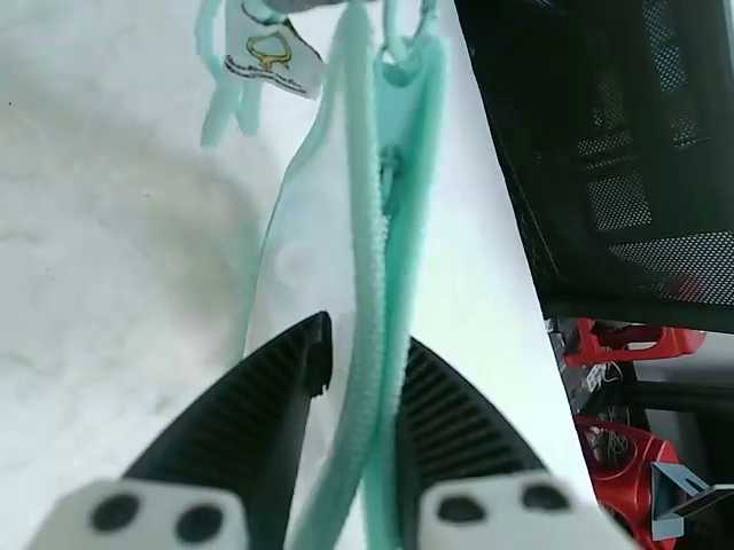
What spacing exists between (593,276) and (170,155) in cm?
48.5

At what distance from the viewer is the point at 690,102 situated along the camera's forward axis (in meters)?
0.42

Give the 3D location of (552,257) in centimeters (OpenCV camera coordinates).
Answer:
(21.0, -2.2, 62.6)

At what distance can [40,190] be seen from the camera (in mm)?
230

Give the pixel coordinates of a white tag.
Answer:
(268, 50)

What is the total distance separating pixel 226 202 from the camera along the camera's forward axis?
0.29m

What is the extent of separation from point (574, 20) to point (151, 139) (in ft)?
1.42

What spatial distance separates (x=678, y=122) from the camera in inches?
17.17

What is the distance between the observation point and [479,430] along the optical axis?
0.309 feet

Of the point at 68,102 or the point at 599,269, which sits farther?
the point at 599,269

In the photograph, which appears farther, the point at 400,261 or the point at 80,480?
the point at 80,480

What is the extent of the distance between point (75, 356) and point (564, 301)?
21.00 inches

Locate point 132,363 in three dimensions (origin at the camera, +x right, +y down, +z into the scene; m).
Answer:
(-0.115, 0.042, 0.244)

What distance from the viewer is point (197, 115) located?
0.943 feet

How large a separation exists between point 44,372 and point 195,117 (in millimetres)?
150

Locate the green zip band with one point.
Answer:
(364, 288)

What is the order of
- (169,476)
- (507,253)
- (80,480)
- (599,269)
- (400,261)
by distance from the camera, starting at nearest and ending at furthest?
(169,476), (400,261), (80,480), (507,253), (599,269)

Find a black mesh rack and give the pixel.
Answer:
(596, 138)

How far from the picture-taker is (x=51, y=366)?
22.2cm

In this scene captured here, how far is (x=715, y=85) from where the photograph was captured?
0.39m
